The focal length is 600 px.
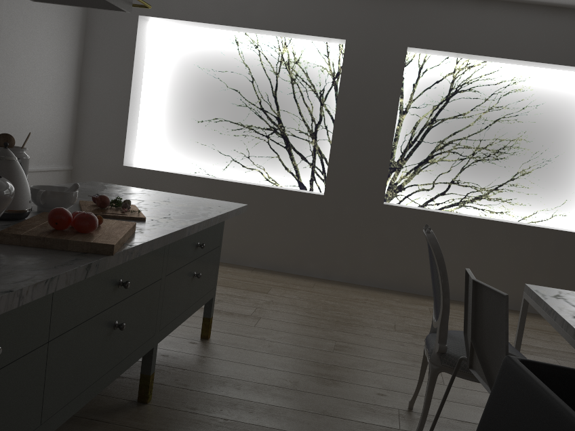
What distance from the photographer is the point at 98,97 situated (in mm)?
5148

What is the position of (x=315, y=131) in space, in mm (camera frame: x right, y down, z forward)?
(249, -745, 5297)

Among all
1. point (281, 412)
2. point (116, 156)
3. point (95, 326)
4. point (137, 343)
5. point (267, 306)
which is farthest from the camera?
point (116, 156)

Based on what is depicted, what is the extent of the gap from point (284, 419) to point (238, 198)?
2867 millimetres

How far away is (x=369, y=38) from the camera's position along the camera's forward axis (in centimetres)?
475

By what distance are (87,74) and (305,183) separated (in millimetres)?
2075

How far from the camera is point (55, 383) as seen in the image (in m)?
1.60

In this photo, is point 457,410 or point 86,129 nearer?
point 457,410

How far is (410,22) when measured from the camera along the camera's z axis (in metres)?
4.69

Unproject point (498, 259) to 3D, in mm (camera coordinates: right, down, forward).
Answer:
(1684, 350, 4765)

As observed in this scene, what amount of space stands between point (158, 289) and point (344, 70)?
306 cm

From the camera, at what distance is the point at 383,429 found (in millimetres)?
2391

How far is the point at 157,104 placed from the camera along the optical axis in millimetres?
5499

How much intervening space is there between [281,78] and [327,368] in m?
3.06

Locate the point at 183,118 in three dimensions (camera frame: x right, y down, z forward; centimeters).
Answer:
(-94, -88, 547)

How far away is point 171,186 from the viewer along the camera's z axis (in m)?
5.13

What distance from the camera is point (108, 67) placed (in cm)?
511

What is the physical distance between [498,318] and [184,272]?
135cm

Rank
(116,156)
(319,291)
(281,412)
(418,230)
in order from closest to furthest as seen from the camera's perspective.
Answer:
1. (281,412)
2. (319,291)
3. (418,230)
4. (116,156)

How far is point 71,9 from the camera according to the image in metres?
4.85

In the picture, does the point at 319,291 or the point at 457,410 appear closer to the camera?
the point at 457,410

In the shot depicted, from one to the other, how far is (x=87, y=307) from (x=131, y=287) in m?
0.31

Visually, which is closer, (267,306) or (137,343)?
(137,343)
